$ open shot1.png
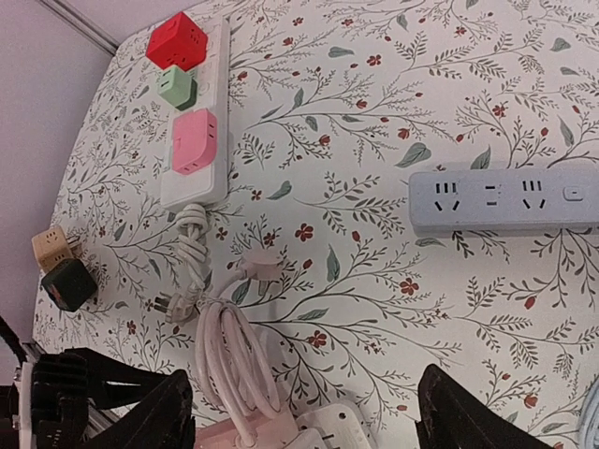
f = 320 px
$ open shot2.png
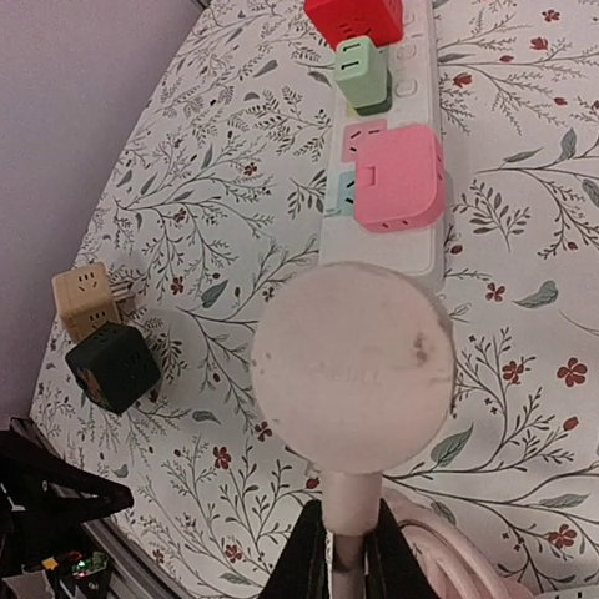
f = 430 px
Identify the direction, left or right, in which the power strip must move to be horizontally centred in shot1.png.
right
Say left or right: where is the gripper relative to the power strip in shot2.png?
left
